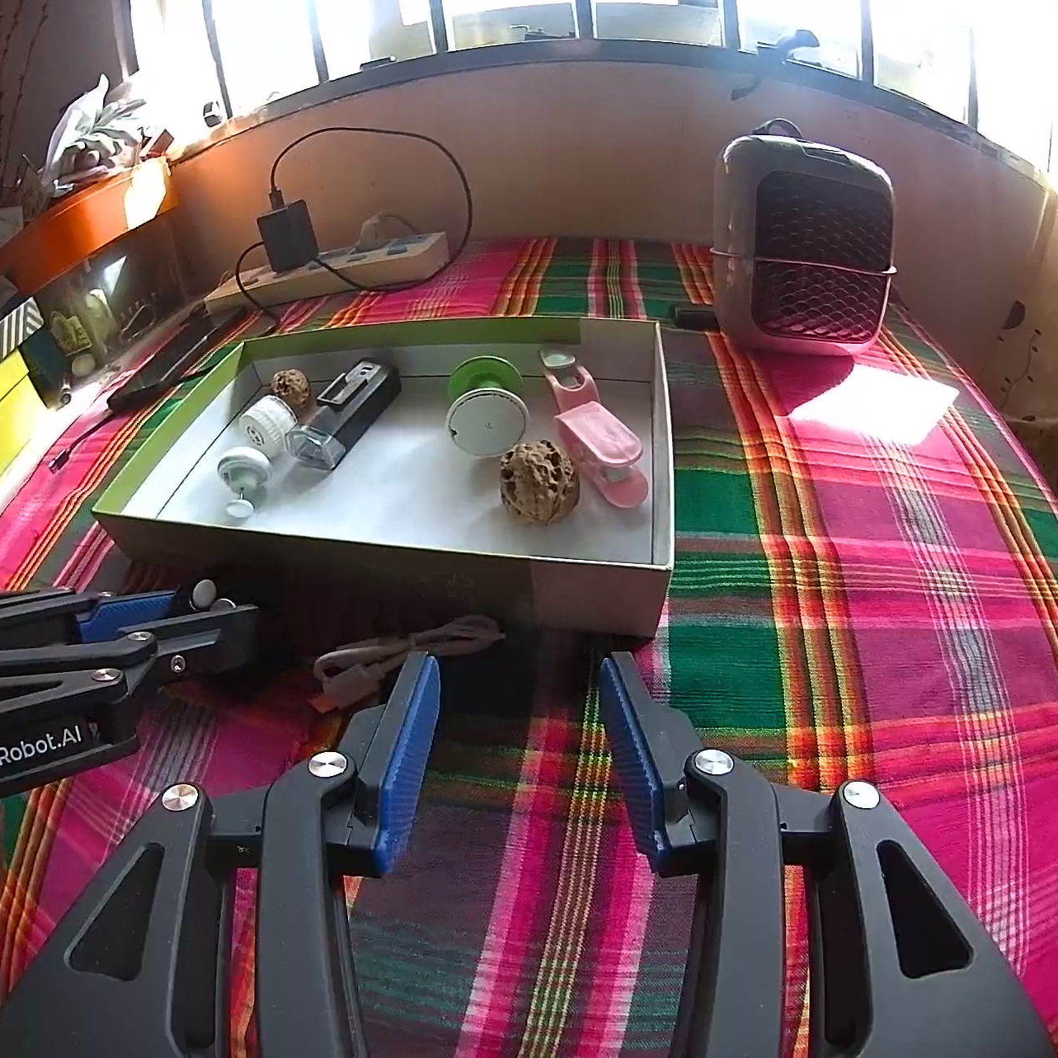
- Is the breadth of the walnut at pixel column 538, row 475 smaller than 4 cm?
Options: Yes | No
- Yes
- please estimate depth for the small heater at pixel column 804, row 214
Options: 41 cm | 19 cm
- 19 cm
